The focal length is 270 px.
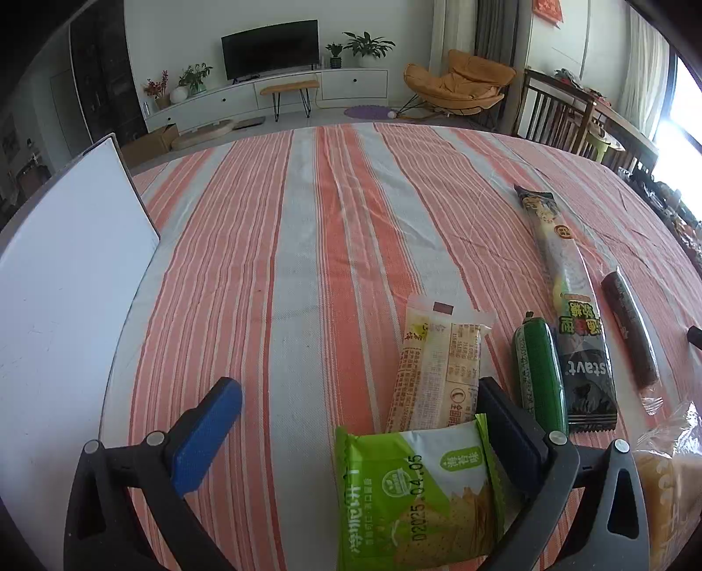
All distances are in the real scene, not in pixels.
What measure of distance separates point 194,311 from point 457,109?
6.123ft

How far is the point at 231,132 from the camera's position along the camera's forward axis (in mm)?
1771

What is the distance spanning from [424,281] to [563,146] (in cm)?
208.6

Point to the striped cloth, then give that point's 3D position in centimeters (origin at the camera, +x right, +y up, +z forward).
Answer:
(307, 246), at (-2.9, 3.4, 16.3)

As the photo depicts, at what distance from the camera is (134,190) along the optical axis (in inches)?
5.31

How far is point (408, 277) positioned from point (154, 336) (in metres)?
0.153

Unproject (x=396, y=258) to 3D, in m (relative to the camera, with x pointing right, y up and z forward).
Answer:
(0.024, 0.025, 0.157)

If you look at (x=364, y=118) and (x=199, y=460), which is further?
(x=364, y=118)

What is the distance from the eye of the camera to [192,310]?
136 millimetres

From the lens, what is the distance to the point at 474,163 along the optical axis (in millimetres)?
244

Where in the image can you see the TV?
[270,48]

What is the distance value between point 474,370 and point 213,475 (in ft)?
0.395

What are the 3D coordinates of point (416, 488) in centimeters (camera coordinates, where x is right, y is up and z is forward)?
(1.8, -5.7, 6.6)

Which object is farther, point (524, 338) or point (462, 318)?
point (462, 318)

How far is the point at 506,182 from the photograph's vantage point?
0.223 meters

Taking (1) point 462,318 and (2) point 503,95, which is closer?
(1) point 462,318

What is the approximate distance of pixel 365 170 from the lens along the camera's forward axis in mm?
222

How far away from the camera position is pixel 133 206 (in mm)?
135

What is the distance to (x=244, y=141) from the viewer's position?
11.38 inches
